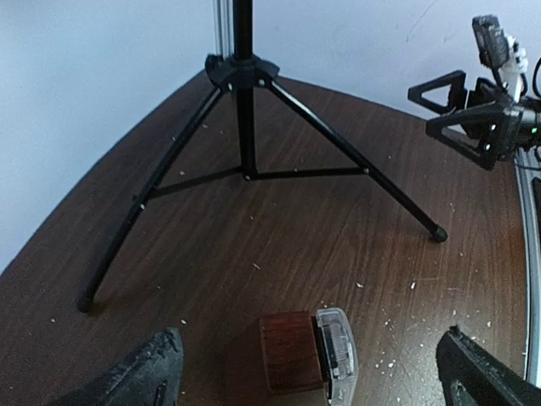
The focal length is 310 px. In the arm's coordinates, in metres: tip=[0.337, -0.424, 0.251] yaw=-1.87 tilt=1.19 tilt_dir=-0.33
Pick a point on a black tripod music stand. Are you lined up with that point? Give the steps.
Black tripod music stand: pixel (242, 72)
Spot straight below the gripper: (304, 370)
Error right in the picture ≈ -0.062 m
Error up in the picture ≈ 0.250 m
Picture right, in the arm's axes = (cos(yaw), sin(yaw)) = (cos(-1.87), sin(-1.87)) = (-0.295, -0.956)
Picture up, in the arm's axes = (-sin(yaw), cos(yaw)) = (0.956, -0.295)
Move = error right × picture right + error up × picture up = -0.062 × (-0.295, -0.956) + 0.250 × (0.956, -0.295) = (0.257, -0.014) m
Target = tip + move = (0.337, -0.424) + (0.257, -0.014) = (0.594, -0.438) m
Length of the move = √(0.257² + (-0.014)²) = 0.257 m
Lined up (within 0.02 m)? 0.257 ≥ 0.02, so no
